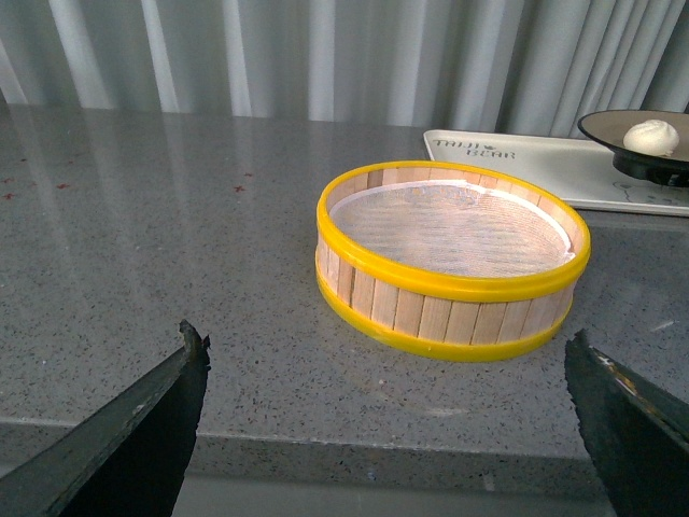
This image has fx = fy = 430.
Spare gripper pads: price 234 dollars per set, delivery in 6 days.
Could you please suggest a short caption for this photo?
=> Round yellow-rimmed container on a grey surface
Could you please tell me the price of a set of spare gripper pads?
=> 234 dollars
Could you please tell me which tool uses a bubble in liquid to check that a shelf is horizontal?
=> A spirit level
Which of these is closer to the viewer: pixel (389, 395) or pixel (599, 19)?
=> Pixel (389, 395)
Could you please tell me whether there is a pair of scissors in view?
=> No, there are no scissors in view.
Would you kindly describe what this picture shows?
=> A round, wood-slatted container with yellow rims sits on a speckled grey surface between two dark gripper fingers, with a pale tray and a dark round dish holding a white lump behind it, in front of a pleated grey backdrop.
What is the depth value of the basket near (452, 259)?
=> ~36.3 cm
